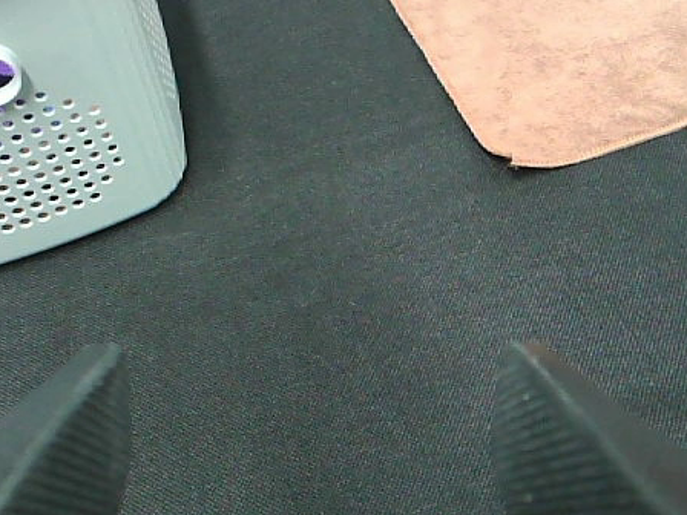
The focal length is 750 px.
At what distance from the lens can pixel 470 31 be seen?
543 mm

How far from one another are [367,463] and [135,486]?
0.11 m

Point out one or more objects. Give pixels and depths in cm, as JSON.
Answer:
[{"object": "basket", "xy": [52, 124], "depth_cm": 37.4}]

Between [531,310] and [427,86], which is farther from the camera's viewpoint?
[427,86]

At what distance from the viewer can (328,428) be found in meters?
0.38

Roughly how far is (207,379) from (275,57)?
0.26 meters

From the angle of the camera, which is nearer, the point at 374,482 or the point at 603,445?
the point at 603,445

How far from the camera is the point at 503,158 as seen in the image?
1.546 ft

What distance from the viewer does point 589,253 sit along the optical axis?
16.77 inches

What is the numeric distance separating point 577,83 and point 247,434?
1.024ft

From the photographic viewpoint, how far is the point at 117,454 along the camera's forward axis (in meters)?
0.12

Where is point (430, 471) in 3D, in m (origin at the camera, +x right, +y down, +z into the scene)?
(0.040, 0.098, 0.361)

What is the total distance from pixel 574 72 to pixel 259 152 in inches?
8.57

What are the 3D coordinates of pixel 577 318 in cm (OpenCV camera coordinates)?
(12.1, 3.1, 40.3)

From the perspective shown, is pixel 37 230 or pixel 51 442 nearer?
pixel 51 442

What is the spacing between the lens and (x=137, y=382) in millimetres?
398

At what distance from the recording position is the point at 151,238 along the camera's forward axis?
45.4 centimetres

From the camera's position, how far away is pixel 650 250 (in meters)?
0.42
